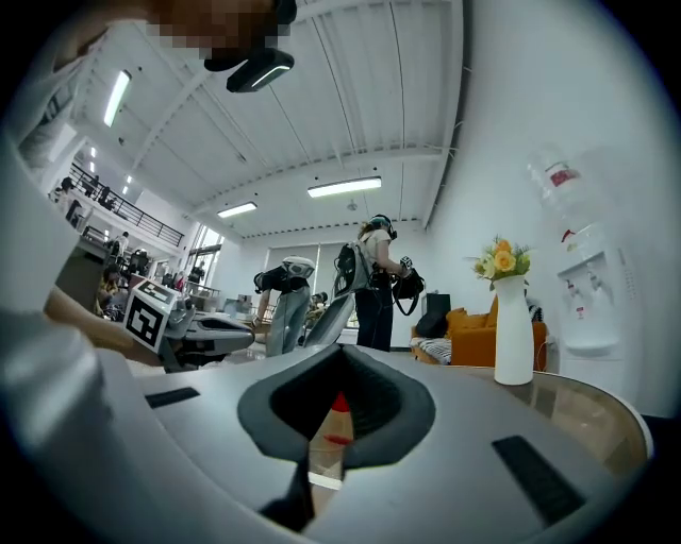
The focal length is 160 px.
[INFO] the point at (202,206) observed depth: 3.07 metres
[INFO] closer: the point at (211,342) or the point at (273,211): The point at (211,342)
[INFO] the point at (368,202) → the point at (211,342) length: 3.38 metres
